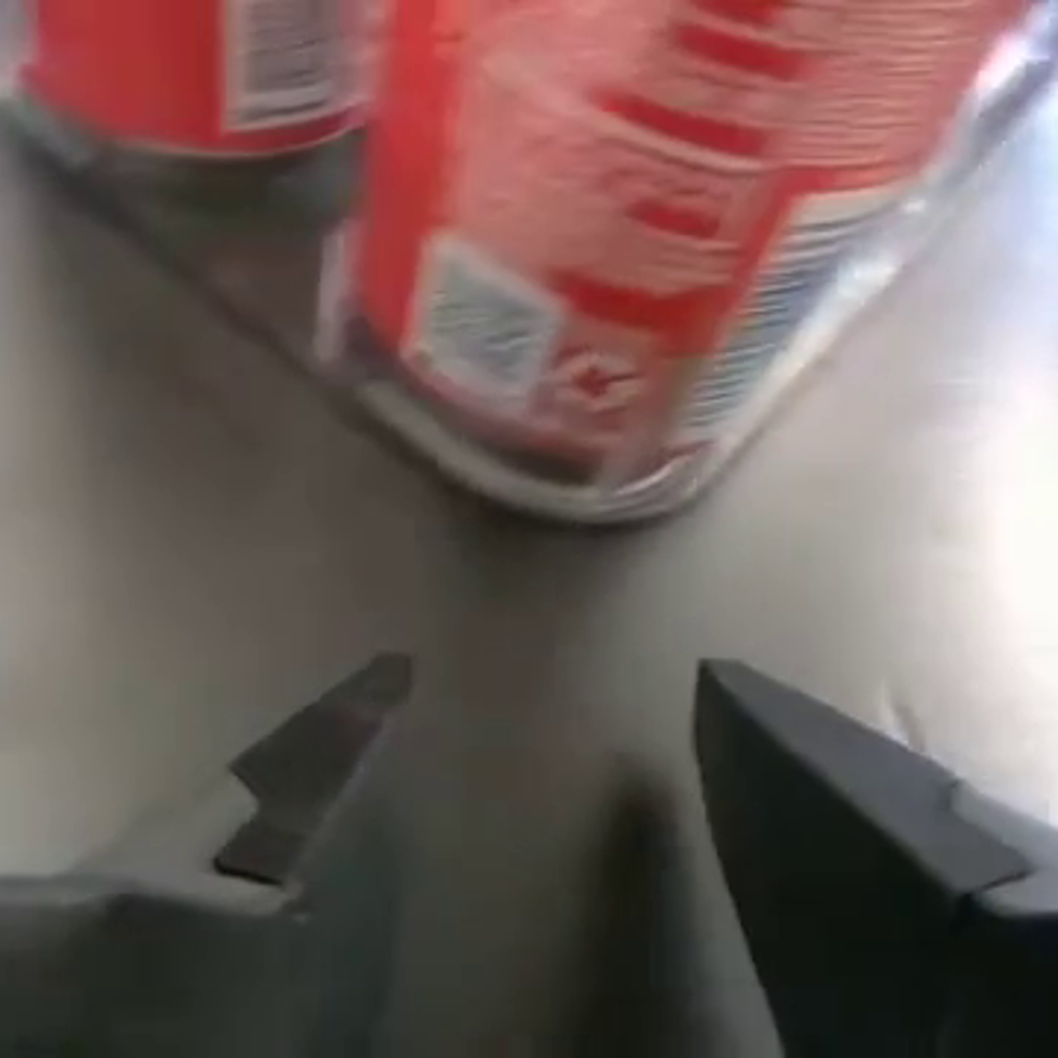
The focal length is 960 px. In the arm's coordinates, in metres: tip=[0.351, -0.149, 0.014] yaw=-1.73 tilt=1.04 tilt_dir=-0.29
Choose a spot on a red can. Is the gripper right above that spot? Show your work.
Red can: pixel (210, 77)
Going straight down, the gripper lands at: (534, 745)
Error right in the picture ≈ -0.053 m
Error up in the picture ≈ 0.083 m
Picture right, in the arm's axes = (cos(yaw), sin(yaw)) = (cos(-1.73), sin(-1.73)) = (-0.159, -0.987)
Picture up, in the arm's axes = (-sin(yaw), cos(yaw)) = (0.987, -0.159)
Move = error right × picture right + error up × picture up = -0.053 × (-0.159, -0.987) + 0.083 × (0.987, -0.159) = (0.090, 0.039) m
Target = tip + move = (0.351, -0.149) + (0.090, 0.039) = (0.441, -0.110) m
Length of the move = √(0.090² + 0.039²) = 0.098 m
Lined up (within 0.02 m)? 0.098 ≥ 0.02, so no
